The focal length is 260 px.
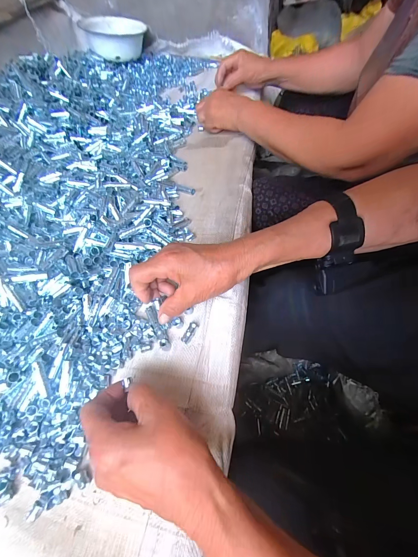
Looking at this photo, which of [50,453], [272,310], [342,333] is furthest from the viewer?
[272,310]

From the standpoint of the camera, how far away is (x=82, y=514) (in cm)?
23.9

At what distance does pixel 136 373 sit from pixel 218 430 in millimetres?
109

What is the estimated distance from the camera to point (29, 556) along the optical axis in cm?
22.7

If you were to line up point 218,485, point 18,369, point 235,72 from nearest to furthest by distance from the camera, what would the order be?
point 218,485, point 18,369, point 235,72

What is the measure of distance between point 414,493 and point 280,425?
0.24 meters

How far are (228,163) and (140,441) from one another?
44.8 centimetres

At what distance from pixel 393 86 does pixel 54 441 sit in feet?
1.79

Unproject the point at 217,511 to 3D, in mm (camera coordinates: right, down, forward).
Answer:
(5, 145, 163)

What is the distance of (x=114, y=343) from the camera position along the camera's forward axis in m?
0.31

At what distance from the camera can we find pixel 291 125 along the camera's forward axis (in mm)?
402

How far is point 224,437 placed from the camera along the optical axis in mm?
259

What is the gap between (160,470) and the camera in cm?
17.5

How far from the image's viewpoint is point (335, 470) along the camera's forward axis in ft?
1.19

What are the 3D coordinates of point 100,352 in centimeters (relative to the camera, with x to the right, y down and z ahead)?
(-12.9, 8.8, 31.1)

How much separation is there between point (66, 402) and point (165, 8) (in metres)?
1.07

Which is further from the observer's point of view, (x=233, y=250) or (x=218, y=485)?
(x=233, y=250)

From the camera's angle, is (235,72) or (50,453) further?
(235,72)

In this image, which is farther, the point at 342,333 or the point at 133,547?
the point at 342,333

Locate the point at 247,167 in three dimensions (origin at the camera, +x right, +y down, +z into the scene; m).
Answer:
(0.068, -0.195, 0.462)

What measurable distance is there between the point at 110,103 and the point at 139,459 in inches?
29.46

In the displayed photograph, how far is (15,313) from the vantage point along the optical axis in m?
0.31

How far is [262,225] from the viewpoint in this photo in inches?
17.74
